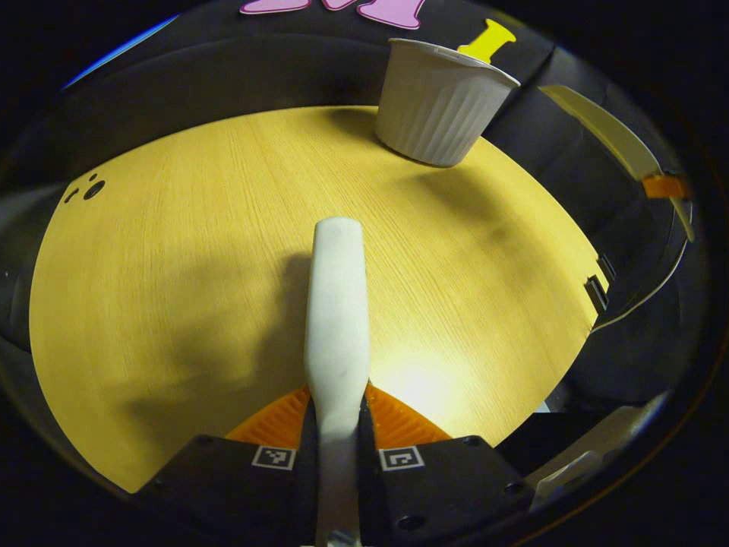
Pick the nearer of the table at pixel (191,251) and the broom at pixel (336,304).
the broom
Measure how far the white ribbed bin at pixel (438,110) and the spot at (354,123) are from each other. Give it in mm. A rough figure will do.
176 mm
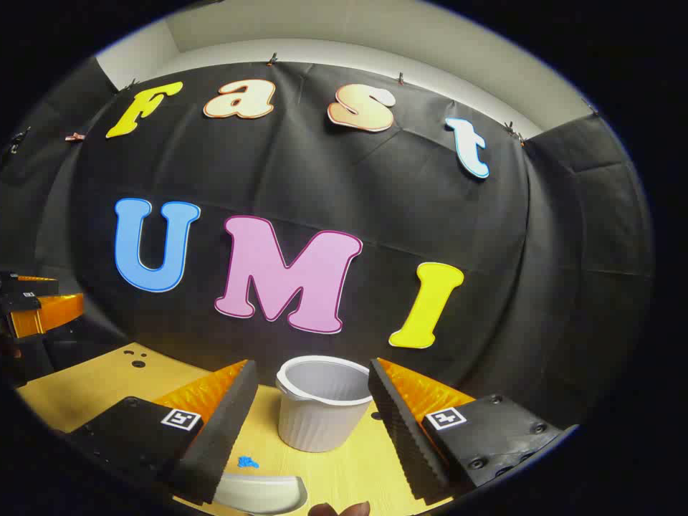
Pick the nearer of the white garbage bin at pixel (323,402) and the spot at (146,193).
the white garbage bin at pixel (323,402)
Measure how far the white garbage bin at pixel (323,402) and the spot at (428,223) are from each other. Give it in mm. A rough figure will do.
545 mm
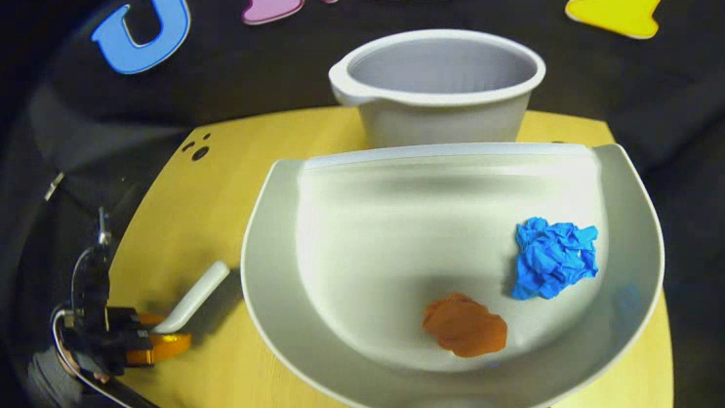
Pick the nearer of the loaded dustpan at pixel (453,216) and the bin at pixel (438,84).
the loaded dustpan
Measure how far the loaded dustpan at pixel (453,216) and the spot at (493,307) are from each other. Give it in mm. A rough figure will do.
59 mm
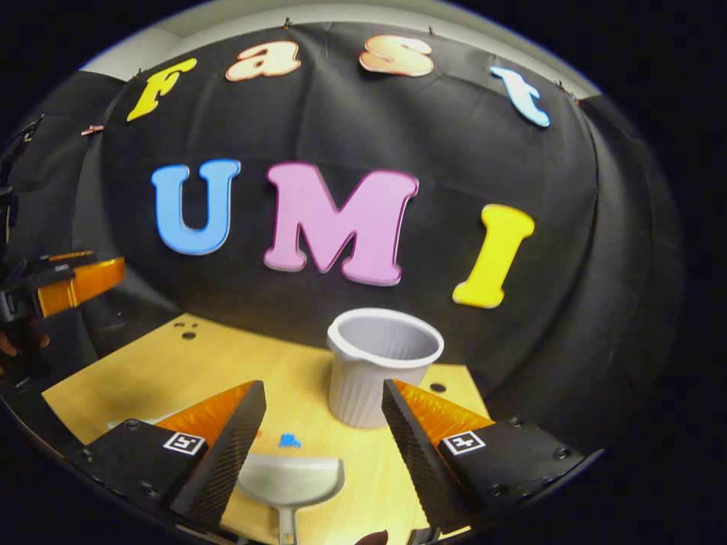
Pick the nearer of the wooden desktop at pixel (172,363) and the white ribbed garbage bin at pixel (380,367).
the white ribbed garbage bin
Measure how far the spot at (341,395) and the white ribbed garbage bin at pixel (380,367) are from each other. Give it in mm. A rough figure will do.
132 mm
